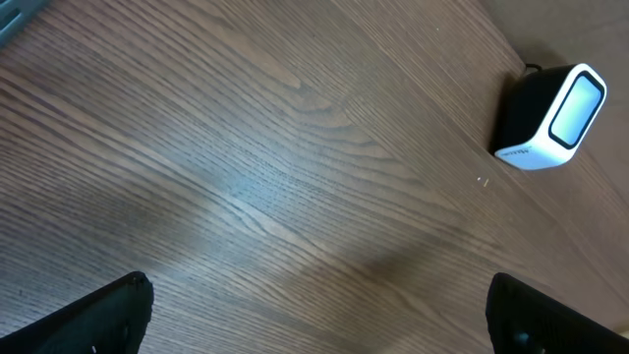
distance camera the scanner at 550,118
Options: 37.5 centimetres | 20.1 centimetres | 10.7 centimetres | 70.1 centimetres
37.5 centimetres
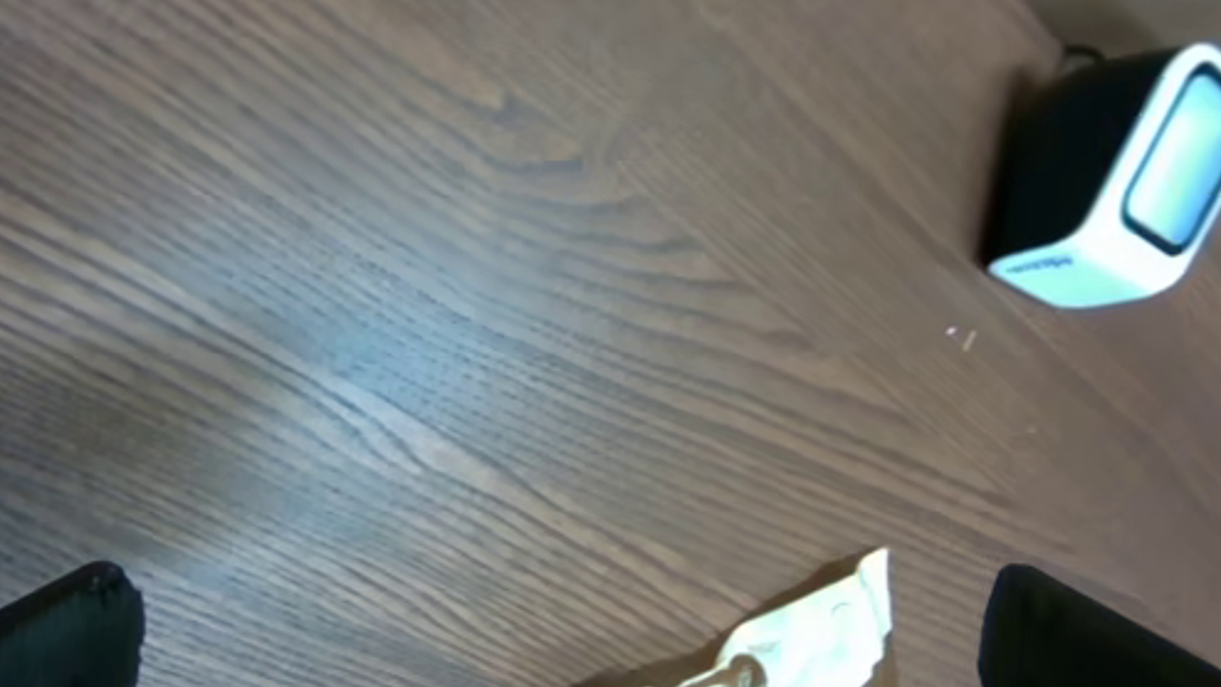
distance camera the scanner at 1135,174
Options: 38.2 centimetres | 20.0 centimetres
38.2 centimetres
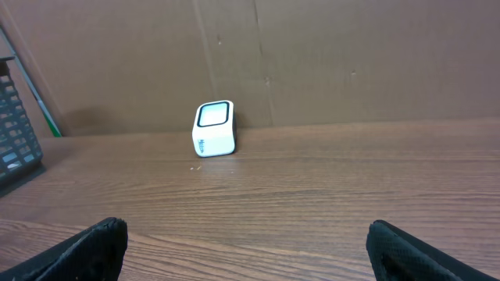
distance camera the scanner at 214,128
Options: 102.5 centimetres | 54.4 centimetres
54.4 centimetres
